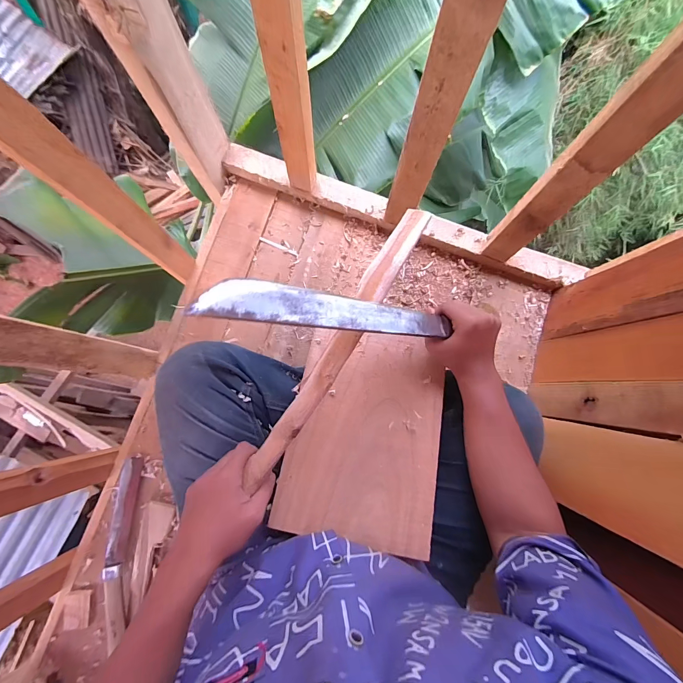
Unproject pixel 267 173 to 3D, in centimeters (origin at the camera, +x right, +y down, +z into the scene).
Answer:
(-14.7, -33.4, 67.1)

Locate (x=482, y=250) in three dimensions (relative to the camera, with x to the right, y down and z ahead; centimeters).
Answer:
(27.3, -17.7, 65.2)

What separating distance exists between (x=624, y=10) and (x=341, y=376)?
8.038 feet

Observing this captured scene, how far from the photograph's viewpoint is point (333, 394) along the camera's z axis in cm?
47.6

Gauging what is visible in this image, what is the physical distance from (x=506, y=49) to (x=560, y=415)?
1255 millimetres

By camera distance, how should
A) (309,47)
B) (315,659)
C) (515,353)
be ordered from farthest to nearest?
(309,47)
(515,353)
(315,659)

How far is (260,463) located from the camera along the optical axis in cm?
39.1

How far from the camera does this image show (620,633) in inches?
10.29

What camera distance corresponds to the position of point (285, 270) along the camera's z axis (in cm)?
69.0

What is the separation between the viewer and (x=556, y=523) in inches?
15.41

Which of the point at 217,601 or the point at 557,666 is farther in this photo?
the point at 217,601

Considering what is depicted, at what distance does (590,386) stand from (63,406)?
246.9 cm

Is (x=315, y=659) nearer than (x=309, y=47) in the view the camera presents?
Yes

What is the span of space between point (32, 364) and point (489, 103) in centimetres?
150.1

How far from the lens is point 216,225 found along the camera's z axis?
0.691 m

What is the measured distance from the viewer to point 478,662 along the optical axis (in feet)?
0.795

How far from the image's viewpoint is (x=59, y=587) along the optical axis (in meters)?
0.603

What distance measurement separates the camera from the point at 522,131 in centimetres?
127.3

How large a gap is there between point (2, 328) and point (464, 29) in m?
0.555

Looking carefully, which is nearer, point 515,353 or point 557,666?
point 557,666

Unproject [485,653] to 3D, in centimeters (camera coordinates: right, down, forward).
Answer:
(10.7, 23.2, 25.1)

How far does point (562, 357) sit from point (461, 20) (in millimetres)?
509

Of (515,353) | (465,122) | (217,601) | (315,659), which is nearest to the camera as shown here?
(315,659)
